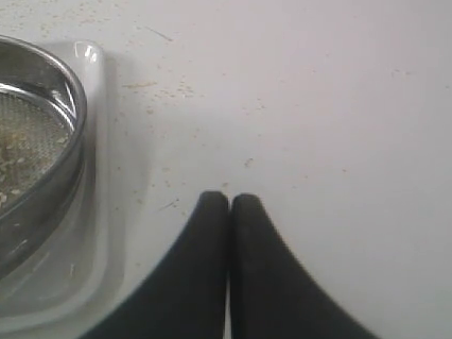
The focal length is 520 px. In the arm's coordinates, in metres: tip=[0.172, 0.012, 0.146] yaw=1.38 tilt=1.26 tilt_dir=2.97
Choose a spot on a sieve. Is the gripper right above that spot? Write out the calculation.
Sieve: pixel (50, 181)
Going straight down, the gripper lands: below the picture
Offset right in the picture ≈ -0.100 m
Offset up in the picture ≈ 0.118 m
Picture right, in the arm's axes = (cos(yaw), sin(yaw)) = (cos(1.38), sin(1.38)) = (0.190, 0.982)
Picture up, in the arm's axes = (-sin(yaw), cos(yaw)) = (-0.982, 0.190)
Move = offset right × picture right + offset up × picture up = -0.100 × (0.190, 0.982) + 0.118 × (-0.982, 0.190) = (-0.135, -0.076) m
New position = tip + move = (0.172, 0.012) + (-0.135, -0.076) = (0.037, -0.064) m
Distance to move = √((-0.135)² + (-0.076)²) = 0.155 m
Lined up (within 0.02 m)? 0.155 ≥ 0.02, so no
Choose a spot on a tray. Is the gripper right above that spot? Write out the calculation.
Tray: pixel (99, 212)
Going straight down, the gripper lands: below the picture
Offset right in the picture ≈ -0.085 m
Offset up in the picture ≈ 0.133 m
Picture right, in the arm's axes = (cos(yaw), sin(yaw)) = (cos(1.38), sin(1.38)) = (0.190, 0.982)
Picture up, in the arm's axes = (-sin(yaw), cos(yaw)) = (-0.982, 0.190)
Move = offset right × picture right + offset up × picture up = -0.085 × (0.190, 0.982) + 0.133 × (-0.982, 0.190) = (-0.147, -0.058) m
New position = tip + move = (0.172, 0.012) + (-0.147, -0.058) = (0.025, -0.046) m
Distance to move = √((-0.147)² + (-0.058)²) = 0.158 m
Lined up (within 0.02 m)? 0.158 ≥ 0.02, so no
